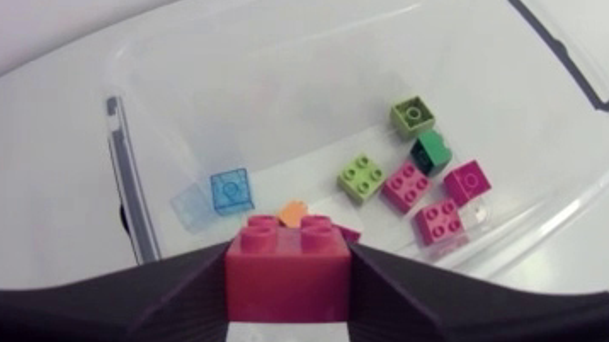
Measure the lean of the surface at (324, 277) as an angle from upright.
58°

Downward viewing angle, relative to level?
67°

